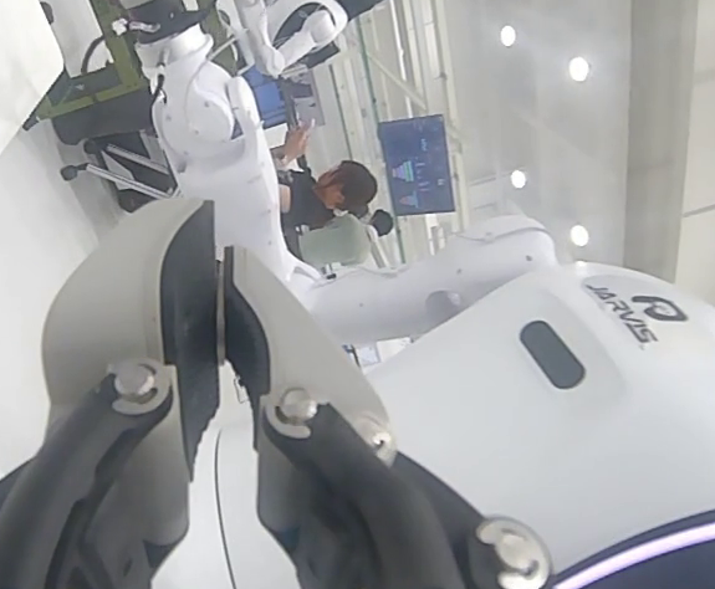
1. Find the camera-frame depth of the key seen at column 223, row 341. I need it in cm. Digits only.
12.3
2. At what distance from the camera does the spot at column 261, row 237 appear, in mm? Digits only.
673
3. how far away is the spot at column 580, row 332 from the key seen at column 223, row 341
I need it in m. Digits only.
0.374
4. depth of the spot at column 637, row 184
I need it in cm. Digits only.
491.0
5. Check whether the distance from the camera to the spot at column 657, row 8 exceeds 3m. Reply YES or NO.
YES
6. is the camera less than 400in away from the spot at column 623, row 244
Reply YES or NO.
YES
